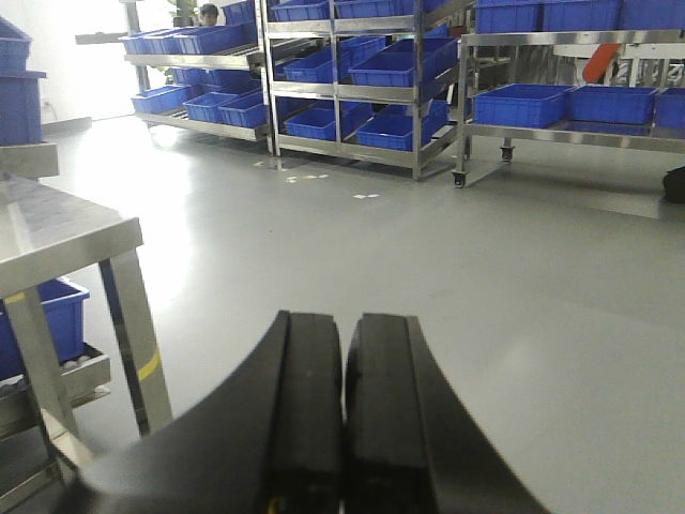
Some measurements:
- the blue crate at 628,106_width (metres): 0.19
- camera-to-blue crate at 628,106 distance (metres): 2.80
